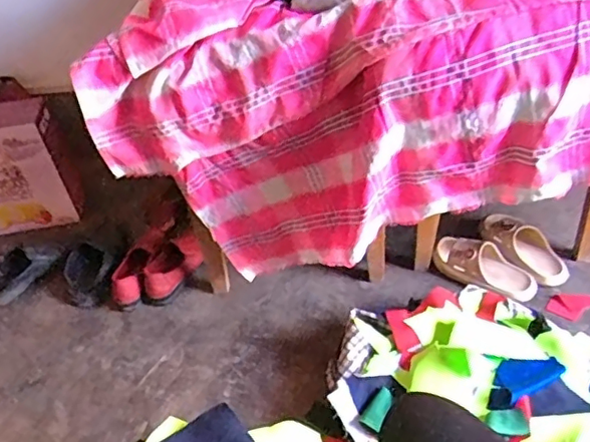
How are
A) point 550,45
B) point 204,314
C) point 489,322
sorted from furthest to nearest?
point 204,314, point 489,322, point 550,45

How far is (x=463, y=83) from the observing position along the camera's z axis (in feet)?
2.81

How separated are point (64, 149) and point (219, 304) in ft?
1.85

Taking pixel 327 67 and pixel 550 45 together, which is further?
pixel 327 67

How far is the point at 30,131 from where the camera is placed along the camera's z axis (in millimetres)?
1309

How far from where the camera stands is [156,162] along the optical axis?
3.477ft

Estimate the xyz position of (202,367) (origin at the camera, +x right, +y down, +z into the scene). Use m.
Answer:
(-0.184, 0.290, 1.145)

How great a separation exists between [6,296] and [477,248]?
3.464ft

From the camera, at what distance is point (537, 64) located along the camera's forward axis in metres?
0.83

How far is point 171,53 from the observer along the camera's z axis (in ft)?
3.03

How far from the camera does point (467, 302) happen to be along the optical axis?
1124 millimetres

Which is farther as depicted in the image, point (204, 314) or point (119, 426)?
point (204, 314)

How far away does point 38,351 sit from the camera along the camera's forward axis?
1212 millimetres

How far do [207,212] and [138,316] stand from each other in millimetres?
308

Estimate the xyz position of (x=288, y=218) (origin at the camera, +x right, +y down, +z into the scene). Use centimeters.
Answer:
(-1.3, -0.3, 111.7)

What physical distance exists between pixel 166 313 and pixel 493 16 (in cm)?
85.1

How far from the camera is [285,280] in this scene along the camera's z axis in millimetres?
1274

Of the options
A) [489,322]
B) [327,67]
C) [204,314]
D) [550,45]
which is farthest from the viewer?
[204,314]

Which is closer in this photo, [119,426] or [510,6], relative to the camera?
[510,6]

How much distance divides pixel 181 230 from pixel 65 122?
0.40 metres

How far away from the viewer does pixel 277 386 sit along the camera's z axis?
112.5 cm

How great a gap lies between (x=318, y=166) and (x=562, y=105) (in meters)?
0.39

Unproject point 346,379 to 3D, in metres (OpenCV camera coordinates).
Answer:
(0.089, 0.277, 1.015)
